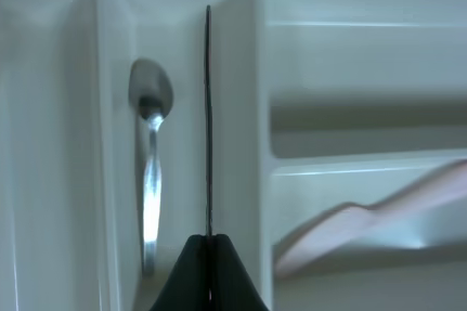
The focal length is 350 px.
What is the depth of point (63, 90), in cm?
21.8
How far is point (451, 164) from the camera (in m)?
0.259
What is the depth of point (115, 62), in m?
0.208
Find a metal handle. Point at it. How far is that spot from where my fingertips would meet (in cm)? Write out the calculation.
Where the fingertips would meet: pixel (209, 253), depth ≈ 9.5 cm
Metal handle: pixel (152, 170), depth ≈ 22.4 cm
Ahead = object depth − fingertip depth = 22.4 − 9.5 = 12.9 cm
Right of the fingertips ≈ -3.8 cm
Down from the fingertips ≈ -0.7 cm
Total distance = √(ahead² + right² + down²) = √(12.9² + (-3.8)² + (-0.7)²) = 13.5 cm
